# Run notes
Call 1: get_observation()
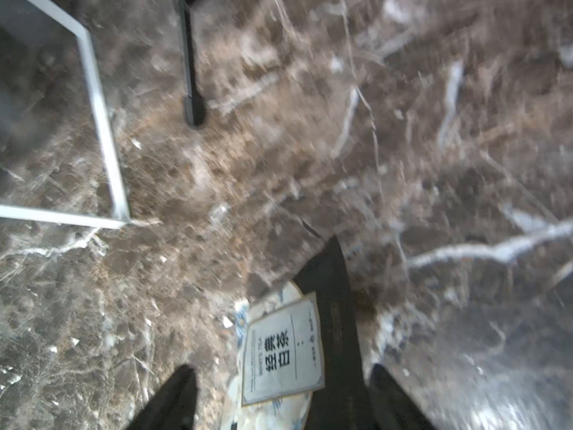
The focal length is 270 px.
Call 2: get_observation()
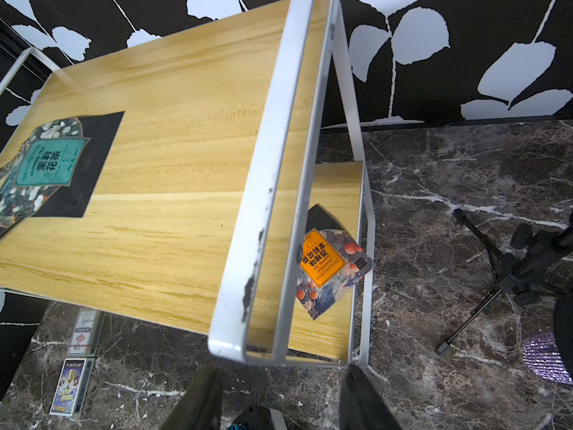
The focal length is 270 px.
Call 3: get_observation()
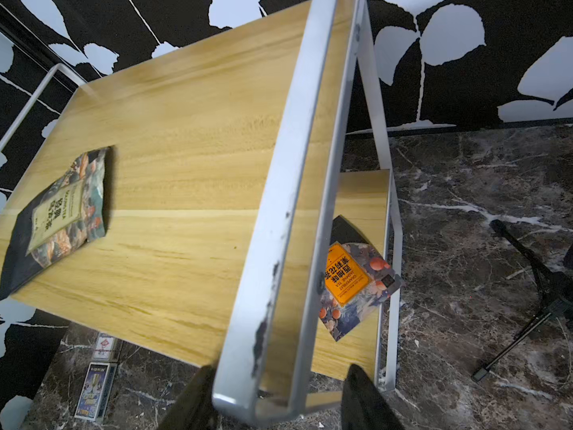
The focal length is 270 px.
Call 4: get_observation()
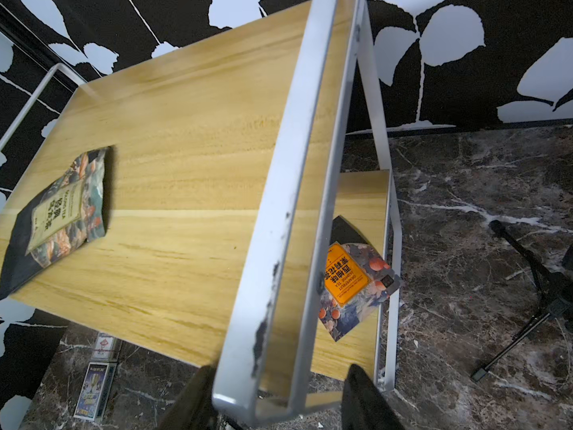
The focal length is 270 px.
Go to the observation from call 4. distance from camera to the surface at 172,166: 0.150 m
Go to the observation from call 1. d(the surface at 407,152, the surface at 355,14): 0.092 m
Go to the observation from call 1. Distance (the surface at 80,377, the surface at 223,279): 0.154 m
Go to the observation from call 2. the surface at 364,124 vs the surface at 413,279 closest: the surface at 413,279
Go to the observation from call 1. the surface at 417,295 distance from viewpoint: 0.141 m
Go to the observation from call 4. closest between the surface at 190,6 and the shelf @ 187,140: the shelf @ 187,140
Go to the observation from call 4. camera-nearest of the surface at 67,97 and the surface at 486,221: the surface at 486,221
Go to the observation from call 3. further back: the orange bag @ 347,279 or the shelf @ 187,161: the orange bag
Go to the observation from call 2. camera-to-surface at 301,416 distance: 0.369 m
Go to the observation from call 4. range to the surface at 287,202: 0.079 m
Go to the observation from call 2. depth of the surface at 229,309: 0.075 m
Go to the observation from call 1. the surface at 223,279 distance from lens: 0.180 m
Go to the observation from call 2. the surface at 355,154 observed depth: 0.305 m
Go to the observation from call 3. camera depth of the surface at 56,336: 0.625 m
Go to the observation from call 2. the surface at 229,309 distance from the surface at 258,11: 0.189 m
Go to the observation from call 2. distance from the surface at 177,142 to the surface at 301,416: 0.377 m
